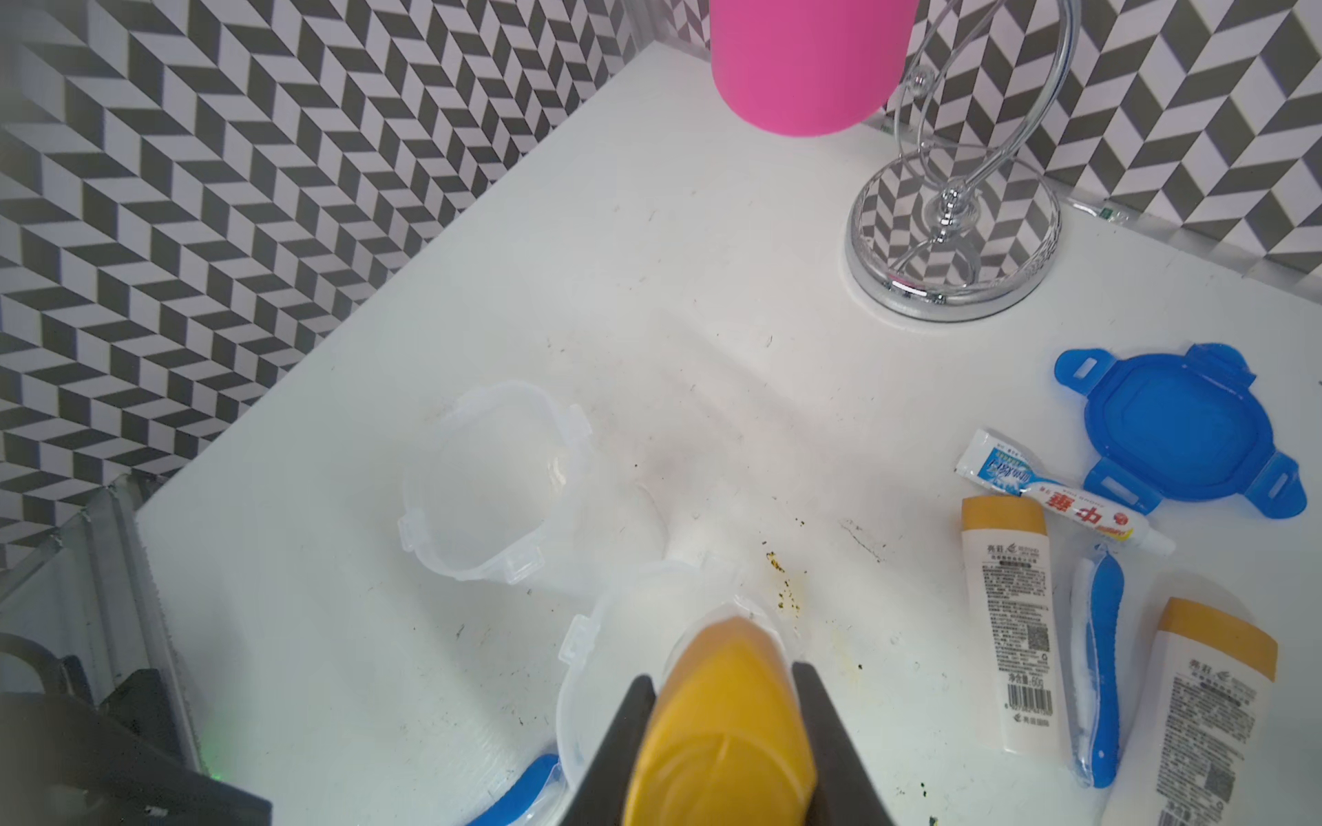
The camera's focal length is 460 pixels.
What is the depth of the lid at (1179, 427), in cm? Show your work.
Actual size ≈ 8.6 cm
Edges: (1176, 355), (1183, 499)
Size in pixels = sqrt((1183 - 1176)^2 + (499 - 355)^2) = 144 px
Distance = focal length * actual size / size in pixels = 460 * 8.6 / 144 = 27.5 cm
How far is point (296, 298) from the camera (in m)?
0.467
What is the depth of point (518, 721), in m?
0.284
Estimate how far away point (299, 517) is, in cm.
38.3
